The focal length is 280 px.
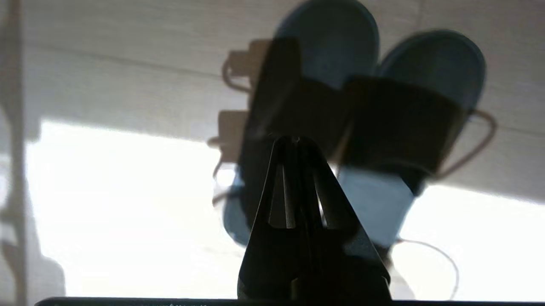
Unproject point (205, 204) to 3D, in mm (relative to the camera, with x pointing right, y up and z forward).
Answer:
(-77, -58, 309)

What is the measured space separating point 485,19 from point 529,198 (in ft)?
0.672

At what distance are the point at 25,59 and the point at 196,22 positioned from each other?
0.607 feet

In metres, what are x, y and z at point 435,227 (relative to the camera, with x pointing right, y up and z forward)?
(0.186, -0.086, 0.312)

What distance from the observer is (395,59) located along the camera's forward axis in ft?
0.932

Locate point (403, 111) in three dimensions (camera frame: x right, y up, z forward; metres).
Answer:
(0.139, 0.044, 0.292)

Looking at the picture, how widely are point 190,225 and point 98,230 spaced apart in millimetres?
108

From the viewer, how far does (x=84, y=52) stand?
0.284 meters

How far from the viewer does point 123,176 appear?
30.4cm

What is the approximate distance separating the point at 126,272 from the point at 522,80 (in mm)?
491

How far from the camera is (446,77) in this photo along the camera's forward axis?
286mm

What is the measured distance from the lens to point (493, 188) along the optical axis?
0.305 metres

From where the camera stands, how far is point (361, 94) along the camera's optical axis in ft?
0.951

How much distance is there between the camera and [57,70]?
11.31 inches

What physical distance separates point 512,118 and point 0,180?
1.871ft

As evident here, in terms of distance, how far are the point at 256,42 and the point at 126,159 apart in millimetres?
190

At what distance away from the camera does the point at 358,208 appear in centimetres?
30.3

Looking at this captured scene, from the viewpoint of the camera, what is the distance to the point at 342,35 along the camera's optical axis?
281 millimetres
